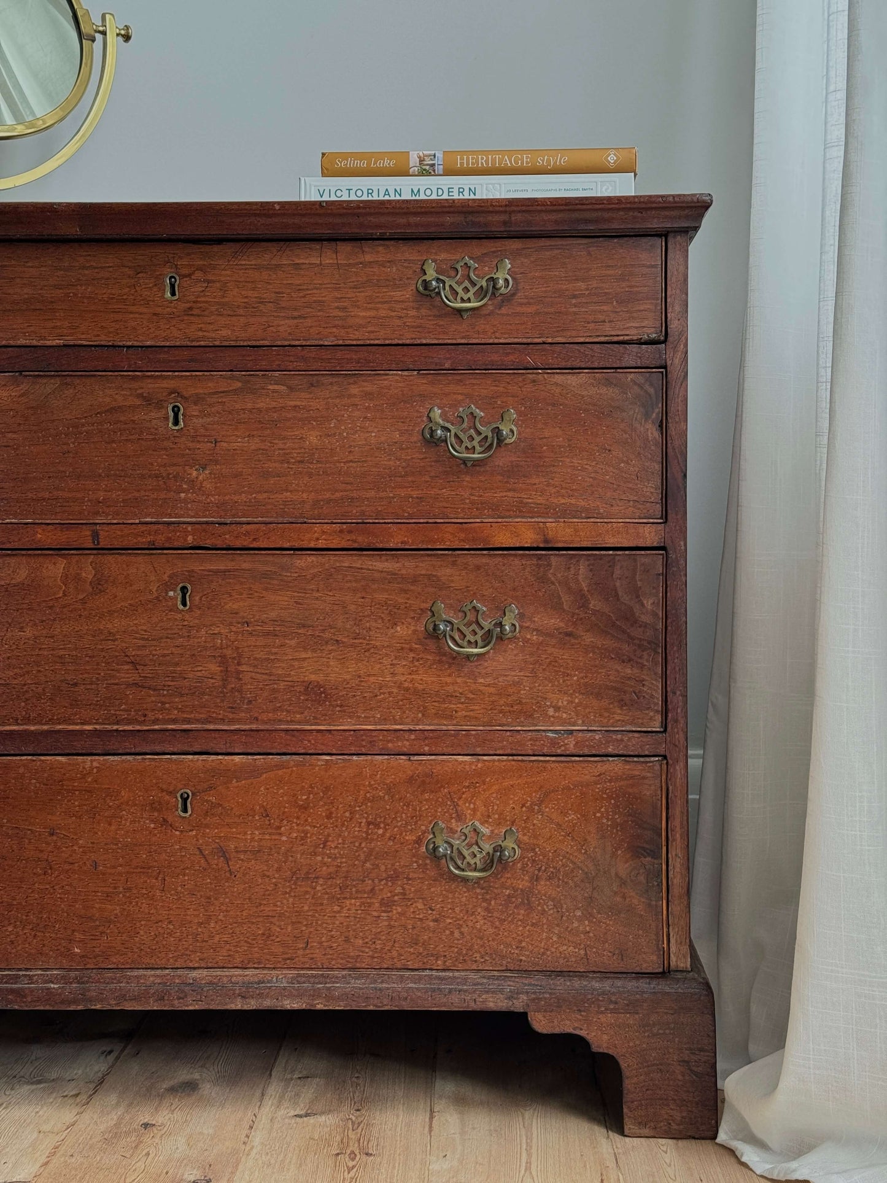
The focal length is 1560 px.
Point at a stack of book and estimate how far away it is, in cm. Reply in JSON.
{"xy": [472, 174], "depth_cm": 127.3}
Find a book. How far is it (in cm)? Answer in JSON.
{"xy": [465, 187], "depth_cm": 126.8}
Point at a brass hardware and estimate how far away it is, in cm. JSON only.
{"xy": [465, 285], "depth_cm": 121.6}
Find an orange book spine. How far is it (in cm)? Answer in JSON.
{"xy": [482, 162], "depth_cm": 127.5}
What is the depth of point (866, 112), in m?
1.13
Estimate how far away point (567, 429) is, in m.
1.22
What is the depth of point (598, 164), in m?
1.27
